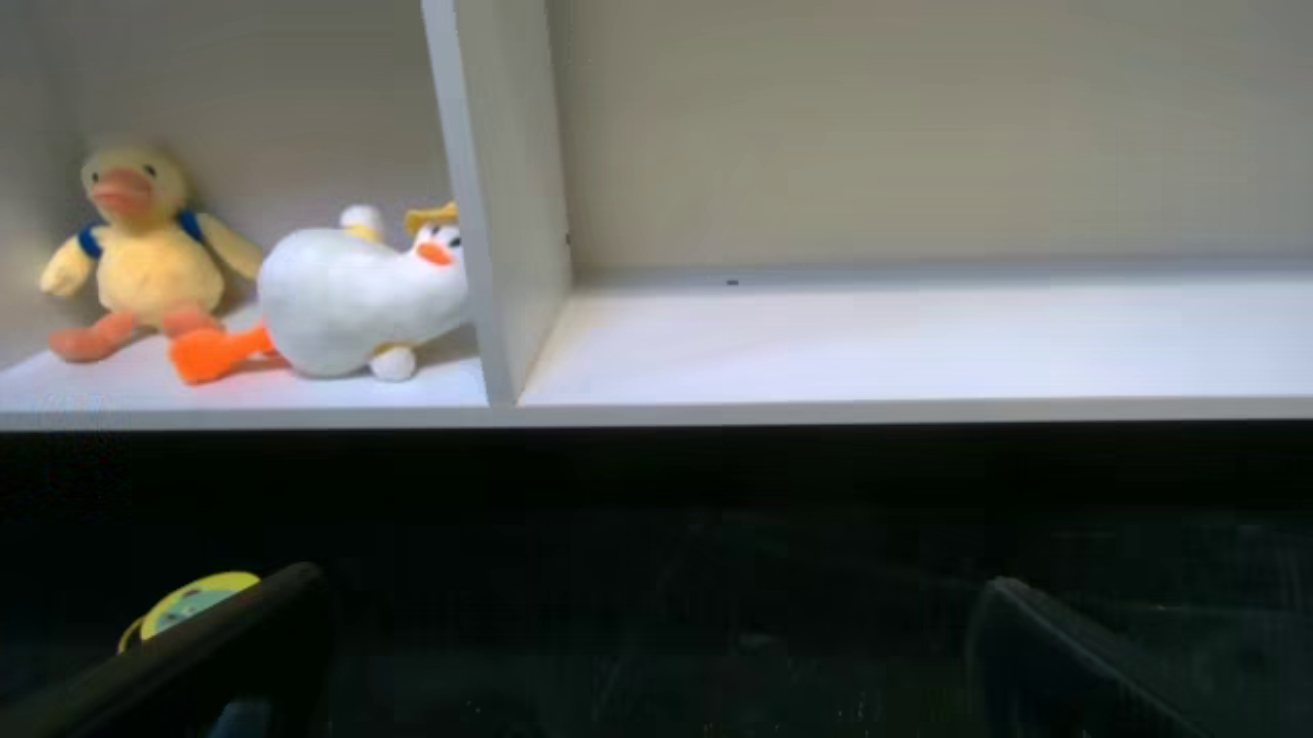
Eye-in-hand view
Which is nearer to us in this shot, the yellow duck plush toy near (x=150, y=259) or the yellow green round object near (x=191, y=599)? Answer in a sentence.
The yellow green round object is nearer.
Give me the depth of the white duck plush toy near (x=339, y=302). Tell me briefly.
Roughly 0.321 metres from the viewpoint.
